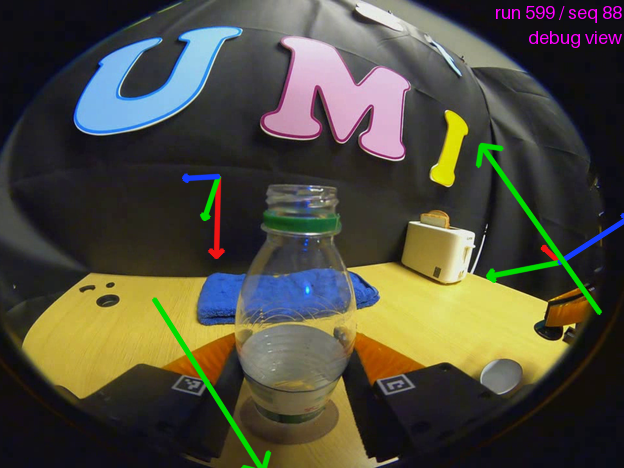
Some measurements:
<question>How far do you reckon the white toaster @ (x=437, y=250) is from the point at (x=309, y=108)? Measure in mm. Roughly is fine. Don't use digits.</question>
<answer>Four hundred thirty-six millimetres</answer>
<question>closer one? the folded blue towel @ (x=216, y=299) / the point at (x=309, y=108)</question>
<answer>The folded blue towel @ (x=216, y=299)</answer>
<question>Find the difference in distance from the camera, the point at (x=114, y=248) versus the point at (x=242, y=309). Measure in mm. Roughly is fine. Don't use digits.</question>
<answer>One hundred eighty-one millimetres</answer>
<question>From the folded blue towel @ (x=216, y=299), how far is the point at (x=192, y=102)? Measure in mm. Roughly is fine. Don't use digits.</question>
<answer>Three hundred sixty-nine millimetres</answer>
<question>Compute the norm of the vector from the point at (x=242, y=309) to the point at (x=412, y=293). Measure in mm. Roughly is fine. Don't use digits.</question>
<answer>Four hundred three millimetres</answer>
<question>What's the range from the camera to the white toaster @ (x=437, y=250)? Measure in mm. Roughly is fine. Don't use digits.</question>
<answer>Four hundred twenty-six millimetres</answer>
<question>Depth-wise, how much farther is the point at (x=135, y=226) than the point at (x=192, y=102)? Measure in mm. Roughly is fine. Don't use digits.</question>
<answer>Thirty-nine millimetres</answer>
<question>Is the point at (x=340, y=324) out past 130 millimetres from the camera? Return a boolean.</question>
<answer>False</answer>
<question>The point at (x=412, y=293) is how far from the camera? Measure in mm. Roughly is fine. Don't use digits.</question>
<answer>Three hundred eighty-eight millimetres</answer>
